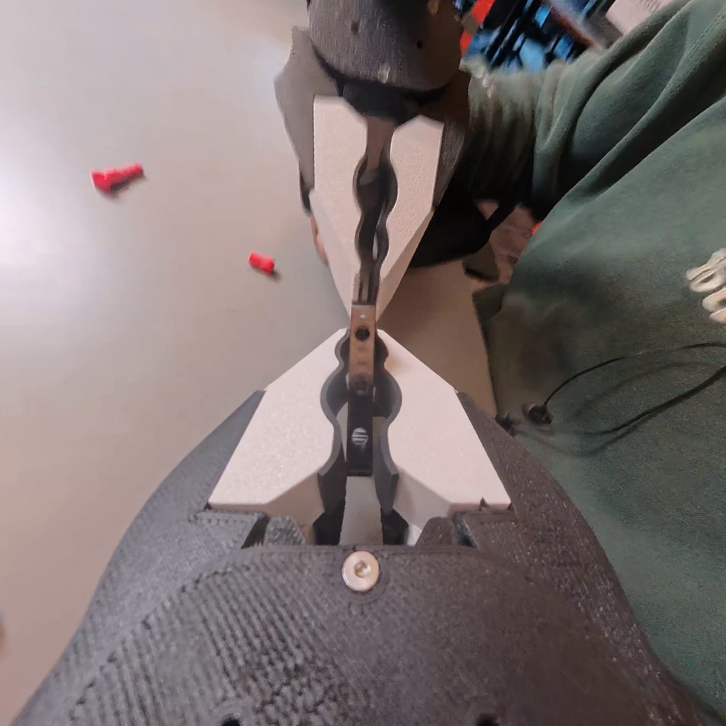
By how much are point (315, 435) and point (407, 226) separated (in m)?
0.117

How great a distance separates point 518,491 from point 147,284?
20.3 centimetres

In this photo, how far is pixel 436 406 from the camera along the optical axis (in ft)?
0.296

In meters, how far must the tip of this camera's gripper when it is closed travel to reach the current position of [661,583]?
0.197

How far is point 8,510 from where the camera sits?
0.115m

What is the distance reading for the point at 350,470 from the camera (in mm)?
95

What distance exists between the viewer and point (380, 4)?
14.2cm

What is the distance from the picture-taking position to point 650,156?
0.227m

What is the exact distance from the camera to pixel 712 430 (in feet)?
0.503

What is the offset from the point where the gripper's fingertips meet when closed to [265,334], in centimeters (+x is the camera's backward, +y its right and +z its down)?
(-4.0, -6.2, -0.4)

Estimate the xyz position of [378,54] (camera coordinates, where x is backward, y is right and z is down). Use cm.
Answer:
(-14.2, 0.7, -14.4)

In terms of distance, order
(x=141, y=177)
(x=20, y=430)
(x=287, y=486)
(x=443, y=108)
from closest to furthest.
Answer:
(x=287, y=486)
(x=20, y=430)
(x=443, y=108)
(x=141, y=177)

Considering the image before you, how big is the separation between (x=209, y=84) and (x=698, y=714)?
0.524 meters

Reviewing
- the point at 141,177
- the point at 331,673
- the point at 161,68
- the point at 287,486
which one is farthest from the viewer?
the point at 161,68

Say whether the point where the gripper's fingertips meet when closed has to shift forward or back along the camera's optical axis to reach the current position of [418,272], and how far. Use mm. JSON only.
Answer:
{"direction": "forward", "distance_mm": 134}

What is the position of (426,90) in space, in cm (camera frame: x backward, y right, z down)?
(-14.7, 3.1, -13.2)

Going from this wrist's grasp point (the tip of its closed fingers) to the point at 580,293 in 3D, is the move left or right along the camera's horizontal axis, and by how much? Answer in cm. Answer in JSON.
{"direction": "right", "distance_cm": 16.5}

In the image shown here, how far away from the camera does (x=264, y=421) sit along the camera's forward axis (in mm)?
84

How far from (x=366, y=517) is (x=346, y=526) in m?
0.013

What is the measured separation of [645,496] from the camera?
0.166 meters

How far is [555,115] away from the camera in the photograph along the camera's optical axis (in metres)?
0.304

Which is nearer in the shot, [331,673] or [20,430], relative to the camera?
[331,673]

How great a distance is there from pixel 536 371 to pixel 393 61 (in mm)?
218

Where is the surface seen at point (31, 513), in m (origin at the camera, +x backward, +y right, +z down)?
(-0.118, -0.128, 0.058)

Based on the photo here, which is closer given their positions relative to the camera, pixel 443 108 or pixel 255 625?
pixel 255 625
